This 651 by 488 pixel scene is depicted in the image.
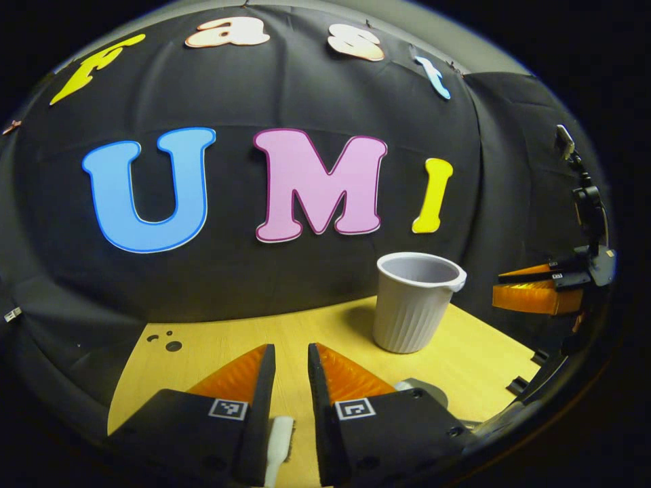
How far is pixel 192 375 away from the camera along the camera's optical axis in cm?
34.9

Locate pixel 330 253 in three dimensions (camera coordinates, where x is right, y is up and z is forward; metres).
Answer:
(0.014, -0.028, 0.556)

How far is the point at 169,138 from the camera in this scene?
29.3cm

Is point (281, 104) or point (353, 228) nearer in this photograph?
point (281, 104)

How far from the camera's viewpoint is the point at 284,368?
43.3 cm

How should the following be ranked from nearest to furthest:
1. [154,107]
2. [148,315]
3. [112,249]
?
[154,107] < [112,249] < [148,315]

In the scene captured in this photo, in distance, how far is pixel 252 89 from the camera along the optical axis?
0.33 metres

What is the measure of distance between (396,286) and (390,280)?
18 mm

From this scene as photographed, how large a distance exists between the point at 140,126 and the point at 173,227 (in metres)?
0.27

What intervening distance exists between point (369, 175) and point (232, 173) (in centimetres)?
32.2

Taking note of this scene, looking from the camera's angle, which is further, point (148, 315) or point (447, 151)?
point (447, 151)

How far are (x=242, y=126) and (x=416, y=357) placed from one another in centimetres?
73.8

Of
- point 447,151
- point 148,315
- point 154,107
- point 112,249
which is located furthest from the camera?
point 447,151

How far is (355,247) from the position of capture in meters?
0.58

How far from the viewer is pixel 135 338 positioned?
40.7 centimetres

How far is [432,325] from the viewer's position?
425 millimetres

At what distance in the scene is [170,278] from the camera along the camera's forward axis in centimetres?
40.5

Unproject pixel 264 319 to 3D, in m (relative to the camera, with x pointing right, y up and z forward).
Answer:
(-0.185, -0.271, 0.622)

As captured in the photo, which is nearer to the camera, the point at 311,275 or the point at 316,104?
the point at 316,104

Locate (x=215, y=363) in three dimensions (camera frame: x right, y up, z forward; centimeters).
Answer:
(-25.6, -33.9, 40.8)

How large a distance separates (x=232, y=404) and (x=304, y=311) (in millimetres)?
652

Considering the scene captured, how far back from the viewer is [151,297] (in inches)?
15.66

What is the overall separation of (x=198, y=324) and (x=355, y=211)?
1.955 ft
